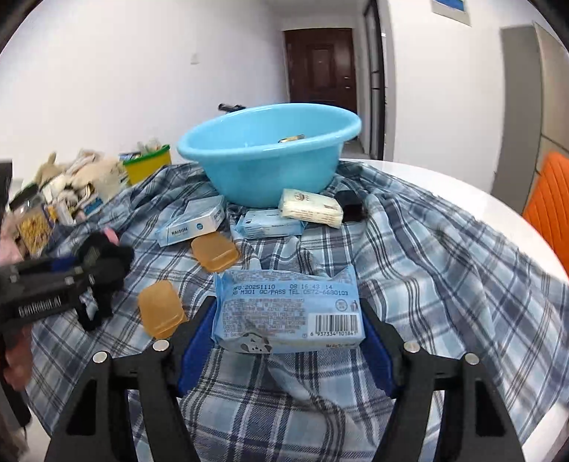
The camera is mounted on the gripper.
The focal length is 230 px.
depth of the tissue pack near <289, 312>
around 9.6 centimeters

Estimate depth: the point at <312, 265>.
around 21.8 centimeters

How far apart are the tissue pack near <289, 312> and the point at <235, 298> in real space, point to point?
around 2.7 centimeters

Please report the distance between the lens and the point at <378, 154>.
around 246.4 centimeters

What's the length of the vector from the point at <451, 259> to the point at <266, 350>?
around 22.1 centimeters

depth check: the point at <146, 85> beyond the point at <451, 259>?
yep

